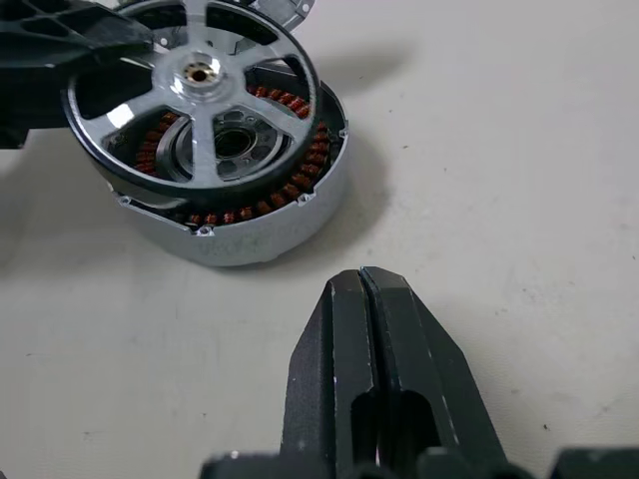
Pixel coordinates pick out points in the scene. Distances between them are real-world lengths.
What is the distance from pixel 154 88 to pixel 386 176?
9.7 cm

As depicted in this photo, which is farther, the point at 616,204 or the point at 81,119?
the point at 616,204

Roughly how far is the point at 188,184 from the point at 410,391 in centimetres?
9.2

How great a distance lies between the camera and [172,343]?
13.8 centimetres

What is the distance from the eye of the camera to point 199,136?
0.421 ft

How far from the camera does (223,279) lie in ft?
0.498

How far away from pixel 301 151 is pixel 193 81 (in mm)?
42

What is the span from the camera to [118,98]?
0.431ft

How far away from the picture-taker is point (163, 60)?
0.128 m

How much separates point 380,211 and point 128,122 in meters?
0.097

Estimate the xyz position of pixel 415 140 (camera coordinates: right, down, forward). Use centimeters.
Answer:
(4.7, -4.6, 18.3)

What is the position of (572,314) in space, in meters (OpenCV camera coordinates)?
(0.089, 0.026, 0.135)

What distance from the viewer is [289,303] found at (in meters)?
0.144

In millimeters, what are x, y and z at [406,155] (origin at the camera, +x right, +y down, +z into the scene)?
(42, -38, 178)

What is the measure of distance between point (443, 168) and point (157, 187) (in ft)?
0.389

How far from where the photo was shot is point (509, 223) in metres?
0.157

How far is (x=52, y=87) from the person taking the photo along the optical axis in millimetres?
119

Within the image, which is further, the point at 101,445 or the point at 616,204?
the point at 616,204

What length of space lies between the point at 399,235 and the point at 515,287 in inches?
1.79

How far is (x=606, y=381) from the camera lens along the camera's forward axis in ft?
0.400
